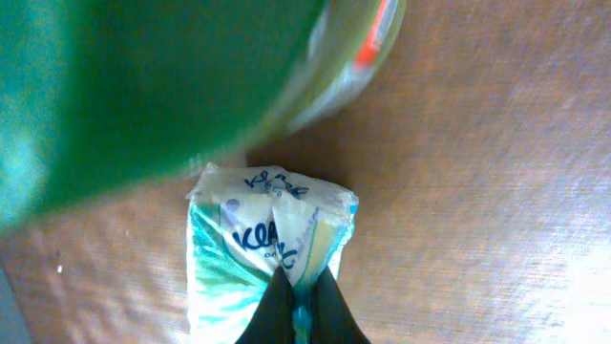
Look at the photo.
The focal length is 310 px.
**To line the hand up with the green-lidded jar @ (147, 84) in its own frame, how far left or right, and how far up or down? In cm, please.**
5 cm left / 5 cm up

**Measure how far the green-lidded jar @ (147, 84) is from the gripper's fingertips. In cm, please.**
8 cm

